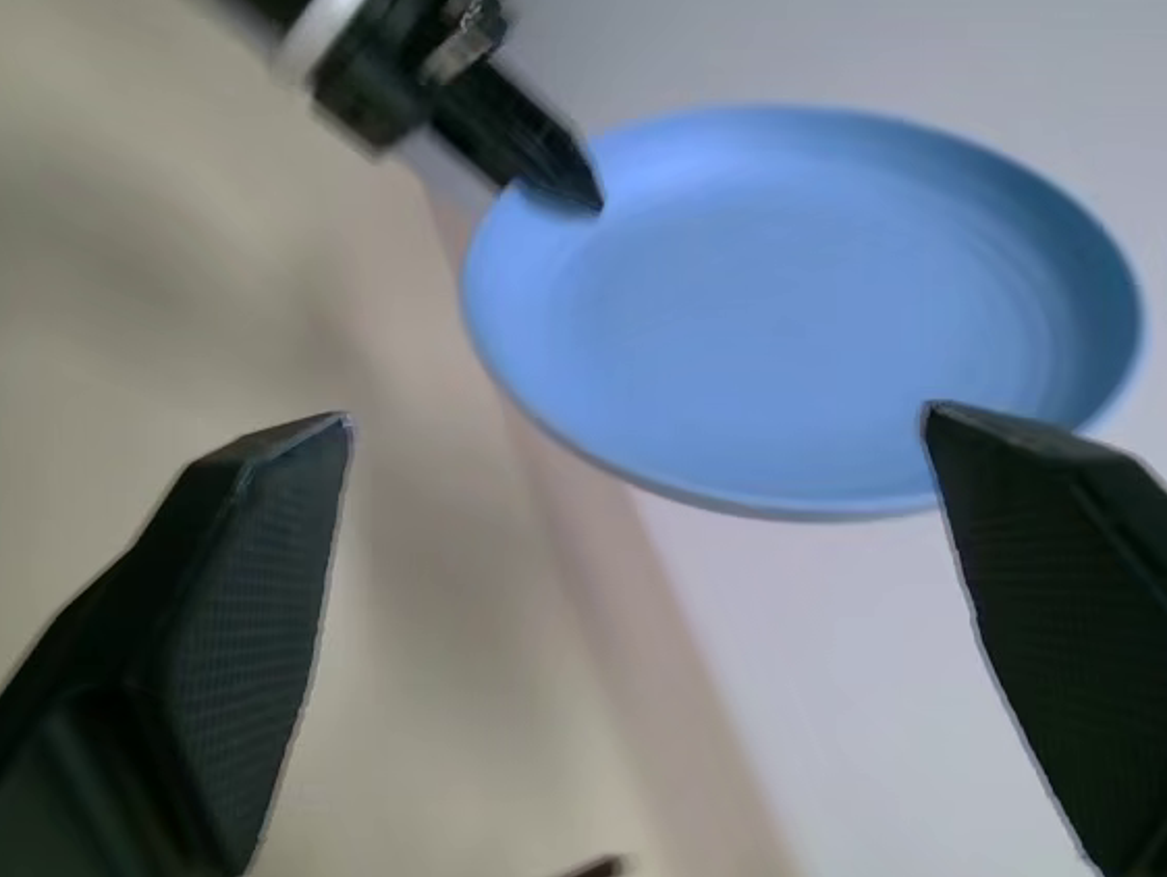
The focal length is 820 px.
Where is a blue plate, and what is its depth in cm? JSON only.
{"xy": [821, 302], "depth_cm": 24.7}
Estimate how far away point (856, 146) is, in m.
0.29
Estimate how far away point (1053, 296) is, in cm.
23.3
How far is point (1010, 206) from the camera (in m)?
0.26
